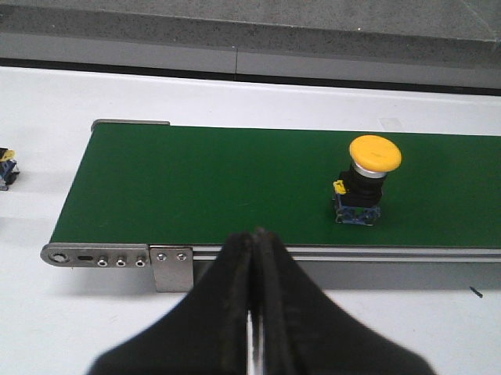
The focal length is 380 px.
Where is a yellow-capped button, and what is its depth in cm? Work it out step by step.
Pixel: (376, 154)
Opposite edges: (350, 153), (400, 153)
Size in pixels = 400 - 350 = 50 px
Real size ≈ 3.8 cm
Depth = focal length · real size / size in pixels = 380 · 3.8 / 50 = 28.9 cm
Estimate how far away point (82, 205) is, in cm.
32.3
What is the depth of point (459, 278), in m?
0.38
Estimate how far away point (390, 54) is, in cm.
56.8
